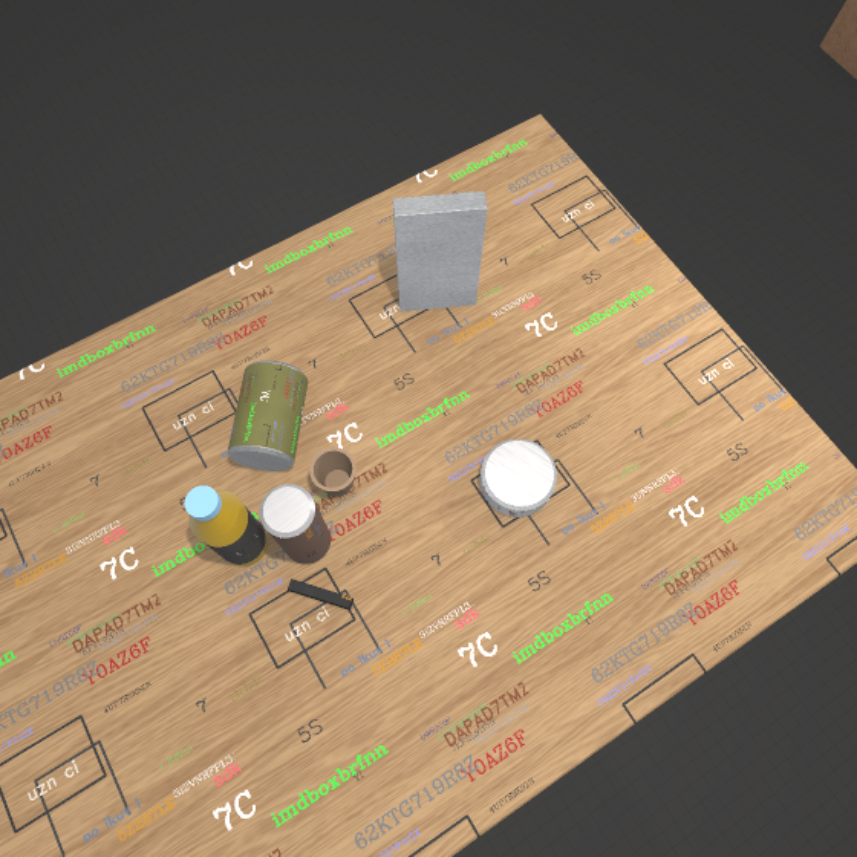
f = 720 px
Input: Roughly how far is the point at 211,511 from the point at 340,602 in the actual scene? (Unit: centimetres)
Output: roughly 19.1 centimeters
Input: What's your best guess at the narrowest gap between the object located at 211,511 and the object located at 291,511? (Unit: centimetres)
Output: roughly 1.8 centimeters
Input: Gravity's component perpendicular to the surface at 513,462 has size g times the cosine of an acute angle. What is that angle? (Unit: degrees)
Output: roughly 0 deg
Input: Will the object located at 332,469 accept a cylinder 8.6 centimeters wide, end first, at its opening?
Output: no
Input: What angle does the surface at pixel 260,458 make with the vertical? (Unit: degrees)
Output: roughly 1 deg
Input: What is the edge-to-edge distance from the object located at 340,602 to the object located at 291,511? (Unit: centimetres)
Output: roughly 2.0 centimeters
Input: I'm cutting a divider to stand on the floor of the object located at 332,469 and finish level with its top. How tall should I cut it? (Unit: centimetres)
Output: roughly 4.4 centimeters
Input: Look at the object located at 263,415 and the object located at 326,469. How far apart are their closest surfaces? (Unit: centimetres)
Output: roughly 2.3 centimeters
